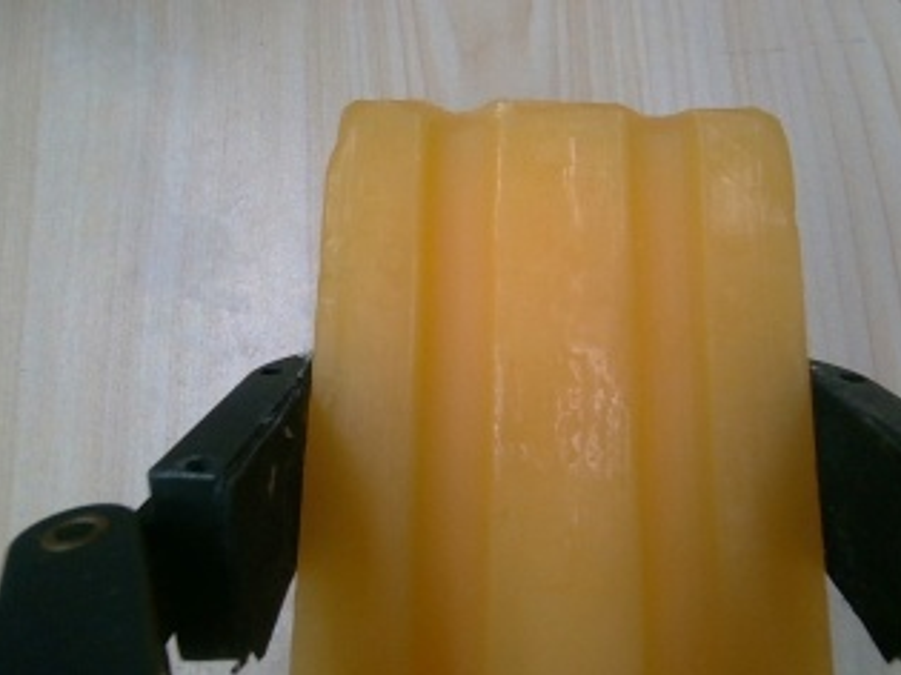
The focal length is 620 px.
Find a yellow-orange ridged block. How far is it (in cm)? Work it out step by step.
Pixel: (562, 536)
Opposite edges: (313, 394), (808, 394)
Size in pixels = 808 − 313 = 495 px
Real size ≈ 6.4 cm
Distance from the camera = focal length × real size ÷ size in pixels = 620 × 6.4 ÷ 495 = 8.0 cm
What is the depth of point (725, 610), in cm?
7.5
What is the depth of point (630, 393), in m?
0.079
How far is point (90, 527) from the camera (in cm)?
6.3
